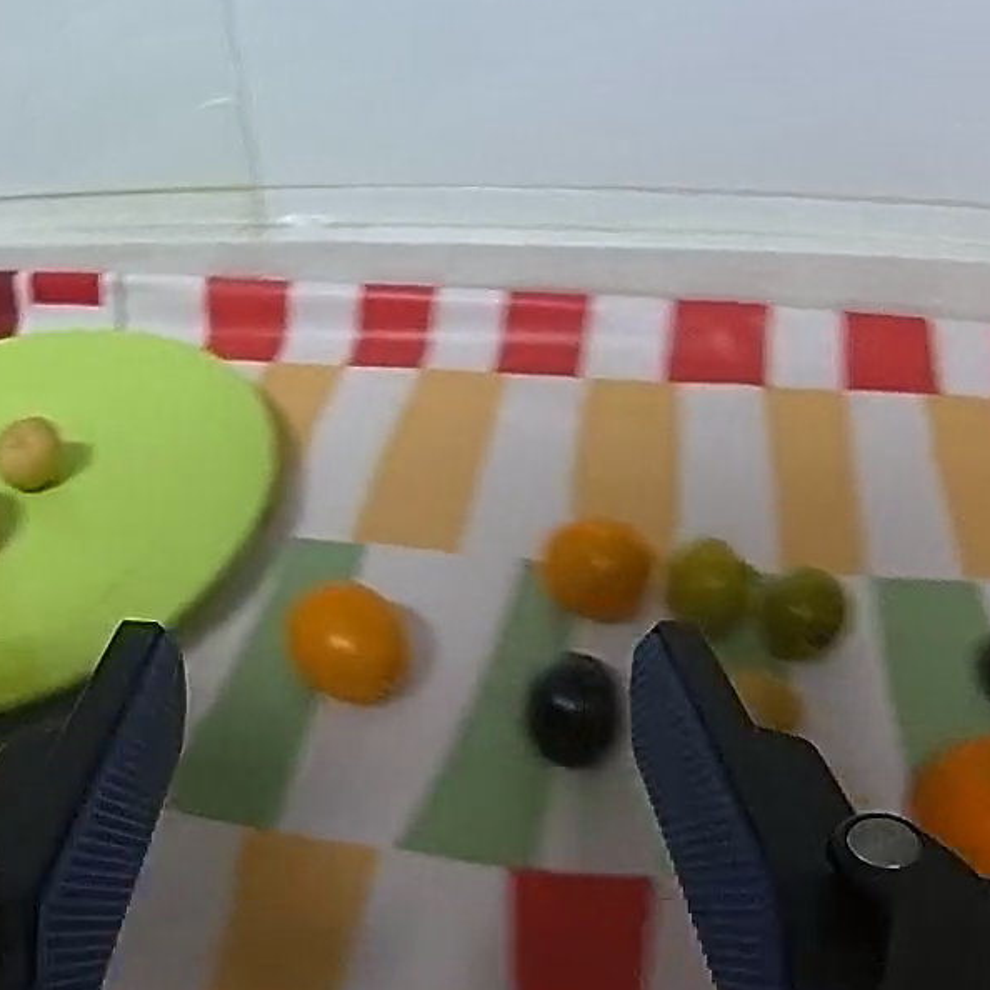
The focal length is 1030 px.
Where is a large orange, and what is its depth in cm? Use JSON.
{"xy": [590, 562], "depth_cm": 29.9}
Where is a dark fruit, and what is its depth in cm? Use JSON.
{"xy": [572, 714], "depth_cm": 25.4}
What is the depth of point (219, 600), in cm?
32.7
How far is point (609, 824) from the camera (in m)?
0.244
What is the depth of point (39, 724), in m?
0.283
